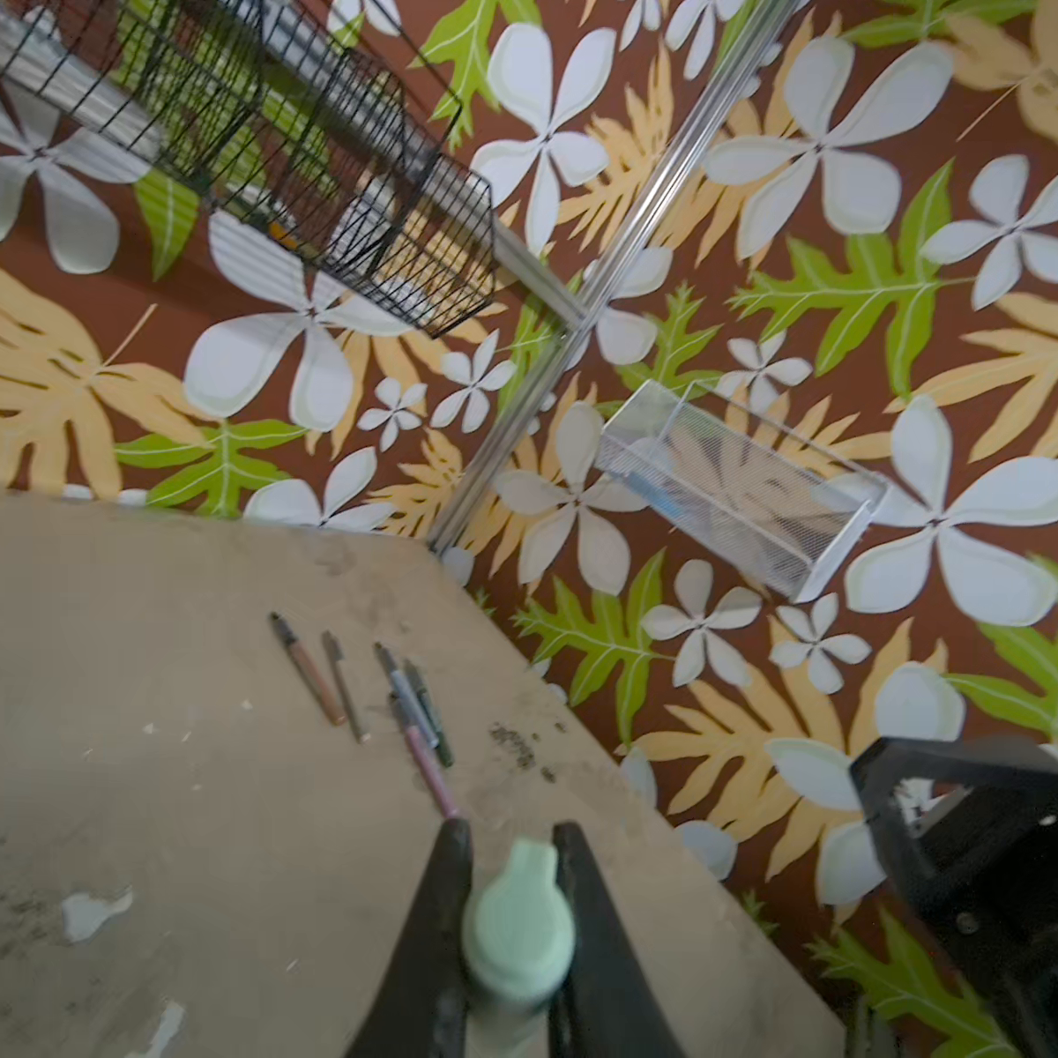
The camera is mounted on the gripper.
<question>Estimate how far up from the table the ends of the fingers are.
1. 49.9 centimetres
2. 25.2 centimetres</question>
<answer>2.</answer>
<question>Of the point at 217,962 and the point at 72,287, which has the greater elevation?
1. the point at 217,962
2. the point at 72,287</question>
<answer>2.</answer>
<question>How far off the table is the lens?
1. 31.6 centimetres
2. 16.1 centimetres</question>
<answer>1.</answer>
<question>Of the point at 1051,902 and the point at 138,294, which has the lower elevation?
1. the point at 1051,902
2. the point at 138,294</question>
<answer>2.</answer>
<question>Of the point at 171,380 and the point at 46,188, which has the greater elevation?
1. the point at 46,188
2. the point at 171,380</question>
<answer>1.</answer>
